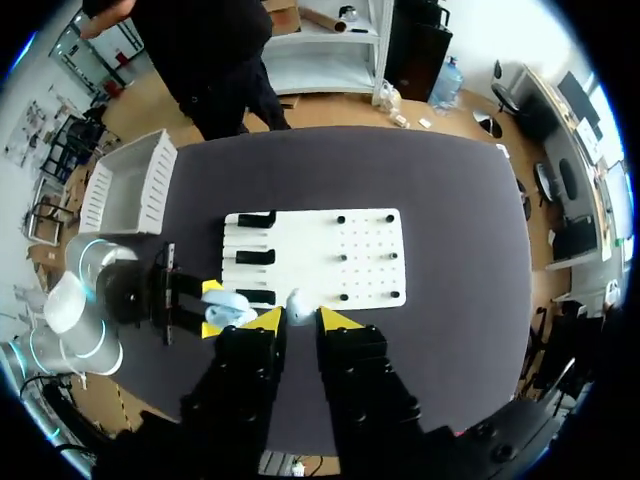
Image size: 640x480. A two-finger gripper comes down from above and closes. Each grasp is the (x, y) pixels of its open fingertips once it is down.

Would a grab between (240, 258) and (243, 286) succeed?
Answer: No

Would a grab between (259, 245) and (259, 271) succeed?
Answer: Yes

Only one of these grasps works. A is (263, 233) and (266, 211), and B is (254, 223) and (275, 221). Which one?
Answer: A

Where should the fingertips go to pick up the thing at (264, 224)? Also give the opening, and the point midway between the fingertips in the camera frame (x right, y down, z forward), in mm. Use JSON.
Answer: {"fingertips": [[259, 235], [260, 210]], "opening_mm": 42, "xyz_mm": [-77, -17, 338]}

